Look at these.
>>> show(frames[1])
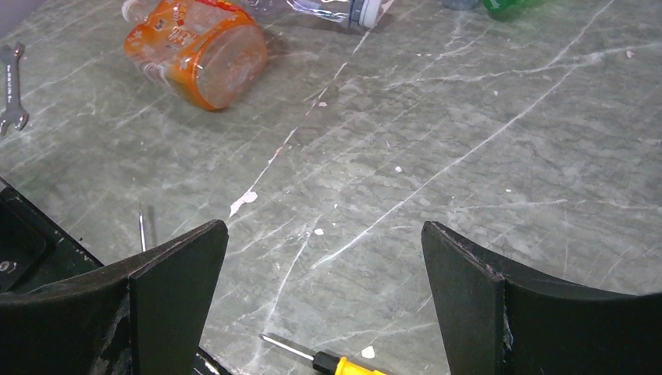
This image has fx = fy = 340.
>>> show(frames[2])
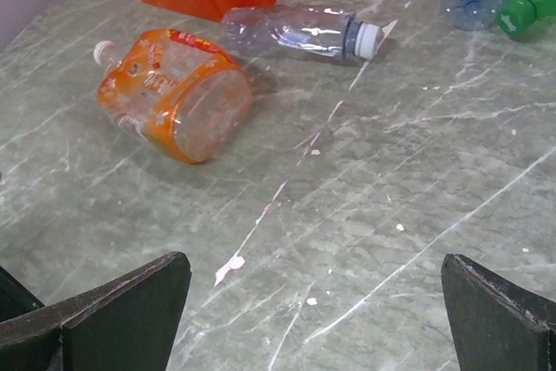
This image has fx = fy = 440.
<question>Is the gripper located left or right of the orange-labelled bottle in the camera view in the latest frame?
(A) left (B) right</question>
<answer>B</answer>
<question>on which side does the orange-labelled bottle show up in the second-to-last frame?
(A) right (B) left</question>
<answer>B</answer>
